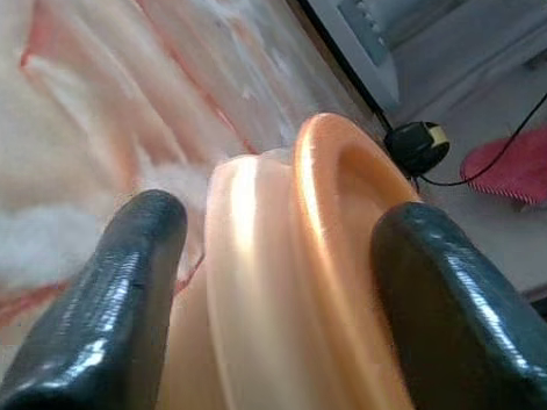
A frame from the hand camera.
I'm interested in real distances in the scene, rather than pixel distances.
distance the point at [332, 317] to the point at [359, 37] - 0.662 m
distance the point at [65, 246] to the point at [373, 44] - 0.671 m
distance the point at [353, 71] to the point at [374, 16] - 0.102 m
depth of the point at [359, 37] - 0.676 m
the point at [374, 16]/the point at [332, 317] closer to camera - The point at [332, 317]
the point at [290, 216] z-depth - 0.094 m
